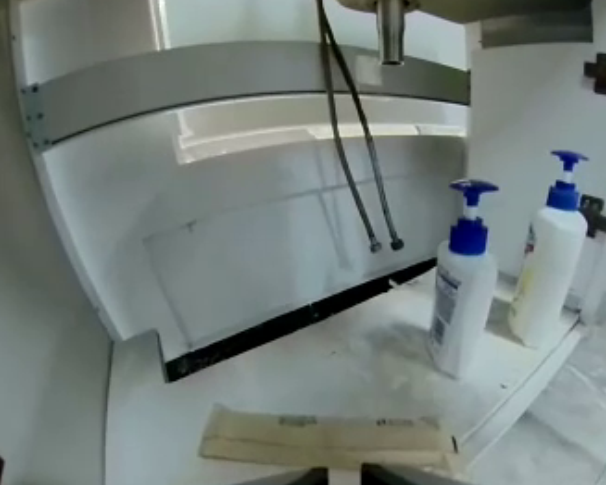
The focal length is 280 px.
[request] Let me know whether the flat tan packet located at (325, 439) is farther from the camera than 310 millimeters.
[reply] Nope.
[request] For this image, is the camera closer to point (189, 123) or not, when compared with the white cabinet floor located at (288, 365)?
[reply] Nope.
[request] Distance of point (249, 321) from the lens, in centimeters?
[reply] 54.7 centimeters.
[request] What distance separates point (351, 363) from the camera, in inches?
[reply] 10.0 inches.
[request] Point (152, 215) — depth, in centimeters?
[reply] 43.7 centimeters.
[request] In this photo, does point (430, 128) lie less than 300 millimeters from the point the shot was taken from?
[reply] Nope.
